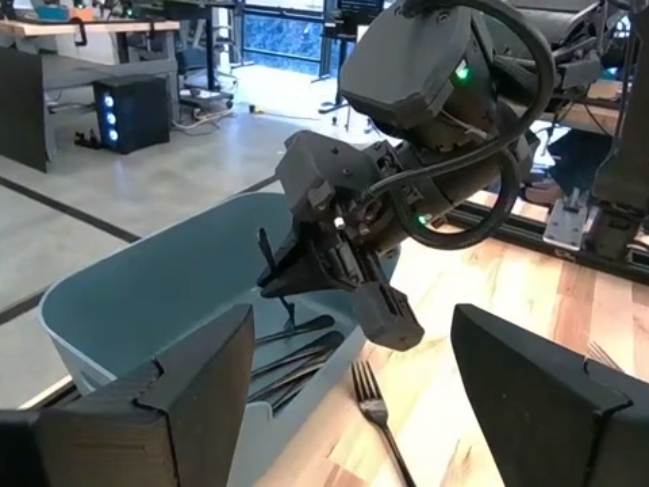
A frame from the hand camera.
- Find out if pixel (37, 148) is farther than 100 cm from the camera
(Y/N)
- Y
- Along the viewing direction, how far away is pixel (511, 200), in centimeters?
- About 27 cm.
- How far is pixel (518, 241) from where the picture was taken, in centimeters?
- Close to 67 cm.
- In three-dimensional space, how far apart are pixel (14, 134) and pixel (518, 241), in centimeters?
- I get 310 cm.
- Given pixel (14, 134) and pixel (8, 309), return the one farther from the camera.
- That would be pixel (14, 134).
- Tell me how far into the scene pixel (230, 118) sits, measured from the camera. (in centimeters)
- The camera is 391 cm from pixel (230, 118).
